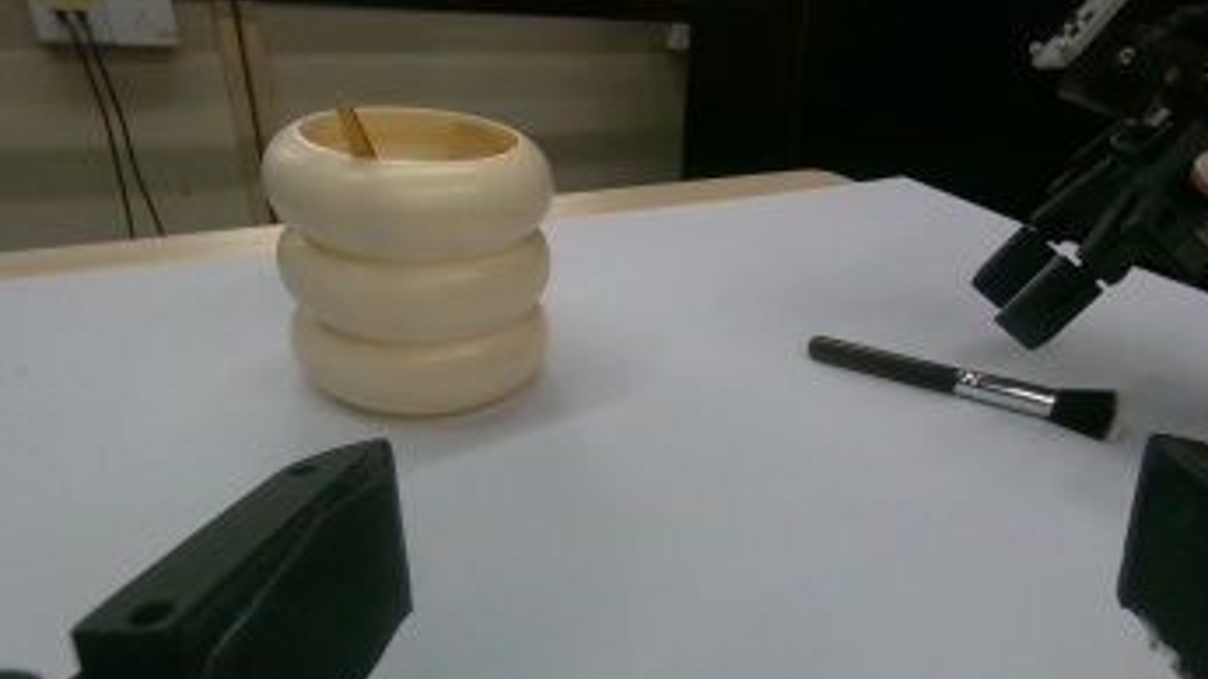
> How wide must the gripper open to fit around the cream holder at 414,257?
96 mm
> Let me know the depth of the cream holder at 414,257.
259 mm
